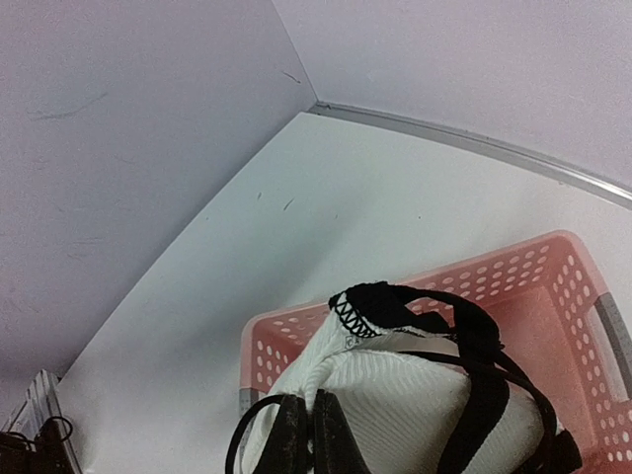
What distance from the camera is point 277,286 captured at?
0.403 meters

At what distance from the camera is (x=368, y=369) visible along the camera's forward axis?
98 mm

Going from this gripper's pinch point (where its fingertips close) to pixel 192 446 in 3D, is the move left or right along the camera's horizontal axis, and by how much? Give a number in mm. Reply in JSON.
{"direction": "left", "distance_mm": 132}

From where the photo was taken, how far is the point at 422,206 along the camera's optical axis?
15.39 inches

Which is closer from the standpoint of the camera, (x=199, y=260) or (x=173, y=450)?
(x=173, y=450)

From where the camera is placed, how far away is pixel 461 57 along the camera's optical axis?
0.368 m

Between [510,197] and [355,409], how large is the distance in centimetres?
34.9

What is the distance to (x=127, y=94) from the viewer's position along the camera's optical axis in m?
0.412

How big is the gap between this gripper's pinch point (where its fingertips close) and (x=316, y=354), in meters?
0.017

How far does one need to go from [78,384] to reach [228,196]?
413mm

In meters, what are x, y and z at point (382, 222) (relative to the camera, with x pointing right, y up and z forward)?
(0.087, 0.018, 0.400)

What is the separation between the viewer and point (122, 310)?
0.491m

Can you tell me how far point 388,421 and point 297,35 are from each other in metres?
0.614

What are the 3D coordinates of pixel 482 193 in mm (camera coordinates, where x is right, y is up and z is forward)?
(206, 53, 368)

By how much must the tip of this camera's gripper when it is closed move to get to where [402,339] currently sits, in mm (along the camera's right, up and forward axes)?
(29, 19, 7)

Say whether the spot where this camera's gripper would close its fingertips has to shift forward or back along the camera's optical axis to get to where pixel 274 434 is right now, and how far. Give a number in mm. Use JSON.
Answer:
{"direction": "back", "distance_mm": 23}

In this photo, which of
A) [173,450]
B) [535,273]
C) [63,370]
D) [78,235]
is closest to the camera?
[535,273]

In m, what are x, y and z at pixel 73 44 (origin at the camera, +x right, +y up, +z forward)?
(-0.316, 0.258, 0.328)

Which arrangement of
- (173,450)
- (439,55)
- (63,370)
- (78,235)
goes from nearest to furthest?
(173,450) < (439,55) < (78,235) < (63,370)

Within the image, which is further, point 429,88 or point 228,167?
point 228,167

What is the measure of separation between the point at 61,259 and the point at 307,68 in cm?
54.6

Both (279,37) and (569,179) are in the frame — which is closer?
(569,179)

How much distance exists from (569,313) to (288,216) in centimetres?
35.9

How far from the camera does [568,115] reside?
31.0cm

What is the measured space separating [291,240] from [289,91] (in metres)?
0.329

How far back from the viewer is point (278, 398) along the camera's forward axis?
0.096m

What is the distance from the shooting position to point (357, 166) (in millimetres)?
473
